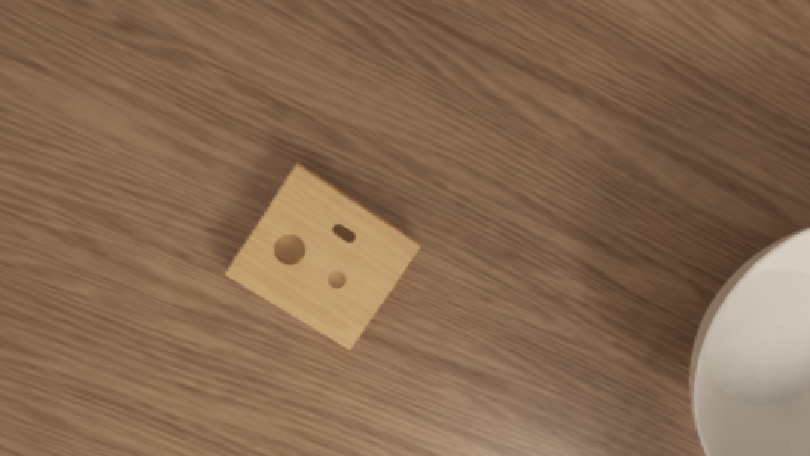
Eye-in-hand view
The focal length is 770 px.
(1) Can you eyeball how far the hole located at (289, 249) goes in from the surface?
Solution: roughly 0.9cm
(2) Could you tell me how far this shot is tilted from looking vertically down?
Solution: roughly 12 deg
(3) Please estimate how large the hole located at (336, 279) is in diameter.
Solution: roughly 1.0cm
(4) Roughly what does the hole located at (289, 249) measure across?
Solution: roughly 1.6cm
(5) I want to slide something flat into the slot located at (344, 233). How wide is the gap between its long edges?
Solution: roughly 0.6cm
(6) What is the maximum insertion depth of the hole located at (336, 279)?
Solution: roughly 0.4cm
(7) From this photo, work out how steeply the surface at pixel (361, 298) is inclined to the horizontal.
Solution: roughly 0 deg
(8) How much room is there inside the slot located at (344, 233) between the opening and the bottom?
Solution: roughly 1.2cm
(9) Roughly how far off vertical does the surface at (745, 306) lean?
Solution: roughly 90 deg
